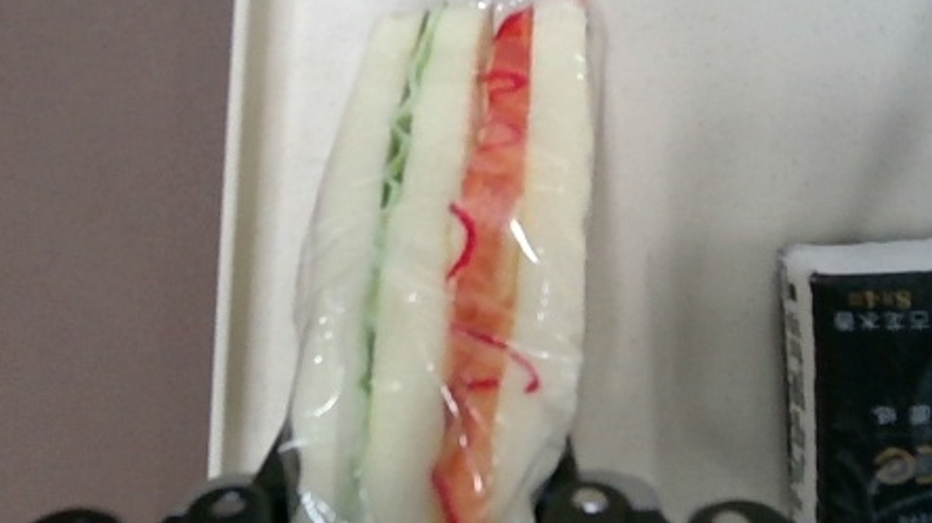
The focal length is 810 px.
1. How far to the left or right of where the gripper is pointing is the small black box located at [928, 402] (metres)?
It comes to 0.099 m to the right.
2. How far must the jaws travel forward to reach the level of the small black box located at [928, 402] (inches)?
Still 0.3 in.
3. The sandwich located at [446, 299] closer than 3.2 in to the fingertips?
Yes.
